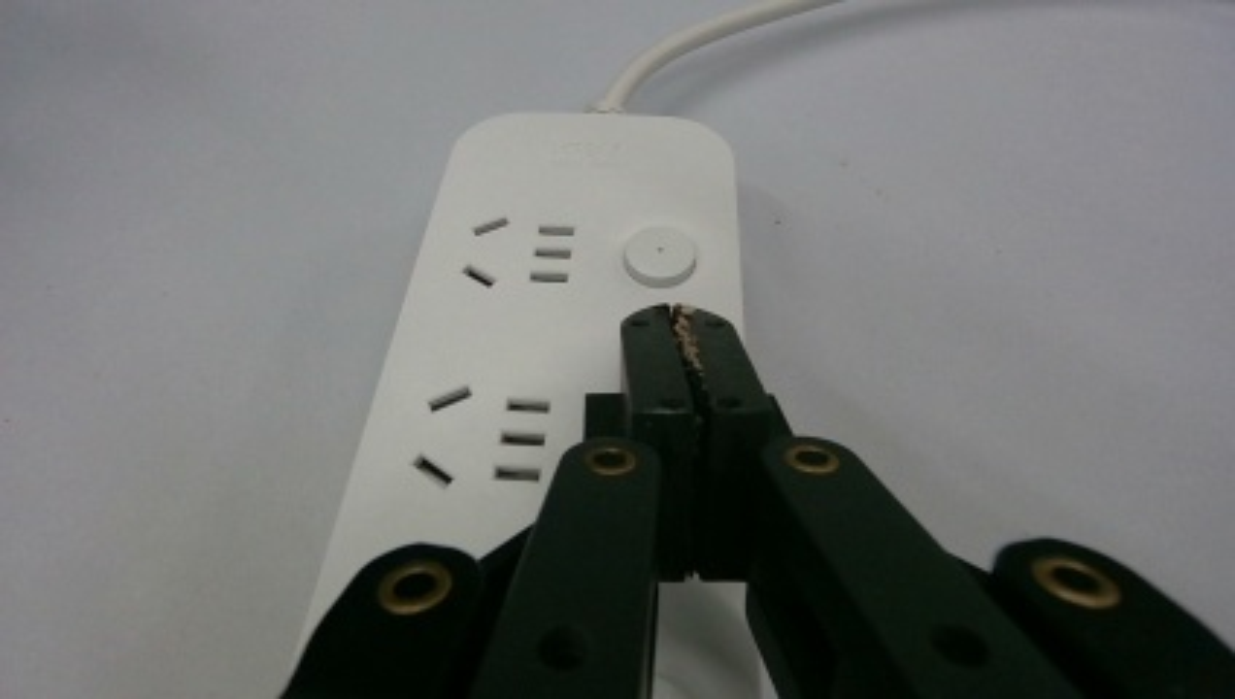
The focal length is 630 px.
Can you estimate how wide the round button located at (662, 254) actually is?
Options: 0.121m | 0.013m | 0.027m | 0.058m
0.013m
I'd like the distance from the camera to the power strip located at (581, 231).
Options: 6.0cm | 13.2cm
13.2cm
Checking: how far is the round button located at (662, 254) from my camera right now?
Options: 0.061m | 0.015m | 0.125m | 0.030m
0.125m
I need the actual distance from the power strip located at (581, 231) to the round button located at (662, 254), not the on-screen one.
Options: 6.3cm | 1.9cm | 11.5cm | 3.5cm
1.9cm
